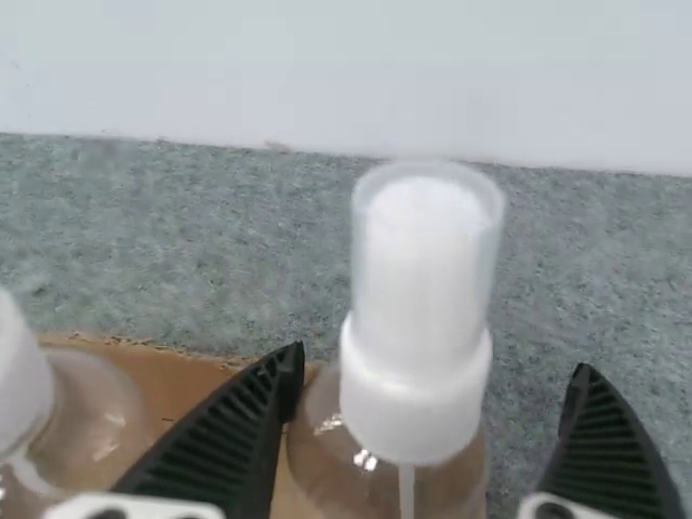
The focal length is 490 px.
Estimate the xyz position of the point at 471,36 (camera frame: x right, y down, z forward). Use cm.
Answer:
(7.8, -15.0, 32.7)

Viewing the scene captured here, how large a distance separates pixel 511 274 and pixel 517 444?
0.364 ft

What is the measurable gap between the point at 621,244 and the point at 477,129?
134mm

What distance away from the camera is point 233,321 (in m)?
0.295

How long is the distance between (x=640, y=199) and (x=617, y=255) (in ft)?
0.204

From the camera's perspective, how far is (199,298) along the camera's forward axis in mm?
304

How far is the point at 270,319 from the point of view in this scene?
0.299 m

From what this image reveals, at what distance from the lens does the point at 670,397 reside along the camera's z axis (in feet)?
0.887

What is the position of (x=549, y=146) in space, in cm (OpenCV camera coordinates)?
(15.4, -9.1, 38.8)

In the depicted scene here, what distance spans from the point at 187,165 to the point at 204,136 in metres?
0.027

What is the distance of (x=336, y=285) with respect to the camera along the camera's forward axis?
320 mm

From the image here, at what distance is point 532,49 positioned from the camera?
0.333 meters

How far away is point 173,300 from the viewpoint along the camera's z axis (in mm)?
302

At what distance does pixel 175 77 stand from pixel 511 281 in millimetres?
273

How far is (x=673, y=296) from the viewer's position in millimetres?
312

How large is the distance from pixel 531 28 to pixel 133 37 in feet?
0.867

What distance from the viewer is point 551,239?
337mm

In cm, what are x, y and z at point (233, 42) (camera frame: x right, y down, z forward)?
(-8.3, -14.7, 33.0)
